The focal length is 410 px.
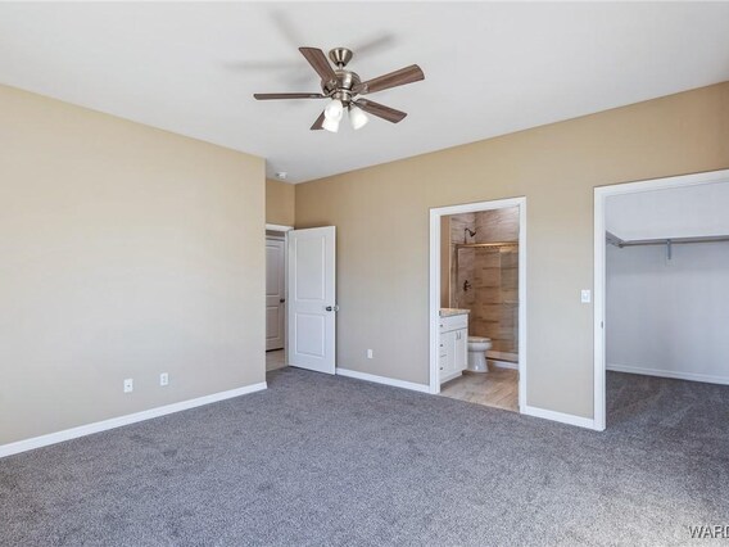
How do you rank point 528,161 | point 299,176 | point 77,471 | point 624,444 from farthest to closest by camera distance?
point 299,176, point 528,161, point 624,444, point 77,471

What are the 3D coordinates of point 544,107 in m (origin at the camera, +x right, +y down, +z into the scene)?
(1.48, -1.37, 3.45)

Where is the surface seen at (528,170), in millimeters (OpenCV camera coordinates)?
(1552, -985, 3967)

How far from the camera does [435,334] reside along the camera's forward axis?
4605 millimetres

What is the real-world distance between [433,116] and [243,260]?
2487 millimetres

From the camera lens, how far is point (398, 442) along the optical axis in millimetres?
3236

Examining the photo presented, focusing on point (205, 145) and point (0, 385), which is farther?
point (205, 145)

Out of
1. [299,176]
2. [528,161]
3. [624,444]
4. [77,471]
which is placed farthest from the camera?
[299,176]

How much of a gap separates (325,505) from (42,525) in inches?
58.5

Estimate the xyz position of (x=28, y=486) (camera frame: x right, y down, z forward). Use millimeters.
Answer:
(-2103, 1329, 2487)

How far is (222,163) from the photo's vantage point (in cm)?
435

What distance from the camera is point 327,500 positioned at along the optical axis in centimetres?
238

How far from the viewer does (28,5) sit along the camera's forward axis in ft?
6.90

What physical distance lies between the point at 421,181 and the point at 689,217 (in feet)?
10.9

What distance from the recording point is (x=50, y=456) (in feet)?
9.48

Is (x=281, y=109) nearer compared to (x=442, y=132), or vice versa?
(x=281, y=109)

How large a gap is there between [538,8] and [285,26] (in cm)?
136

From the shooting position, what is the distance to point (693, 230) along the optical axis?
5.07m

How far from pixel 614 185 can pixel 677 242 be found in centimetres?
259

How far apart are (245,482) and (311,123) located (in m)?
2.94

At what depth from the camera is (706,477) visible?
2738mm

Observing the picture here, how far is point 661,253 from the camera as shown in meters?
5.50
